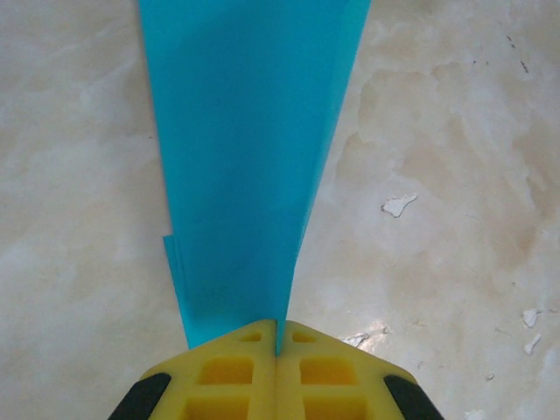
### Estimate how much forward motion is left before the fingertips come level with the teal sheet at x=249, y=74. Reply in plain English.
The forward offset of the teal sheet at x=249, y=74 from the gripper's fingertips along the tool axis is 5.7 centimeters.

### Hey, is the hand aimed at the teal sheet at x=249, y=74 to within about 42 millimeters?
No

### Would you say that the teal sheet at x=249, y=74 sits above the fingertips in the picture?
Yes.

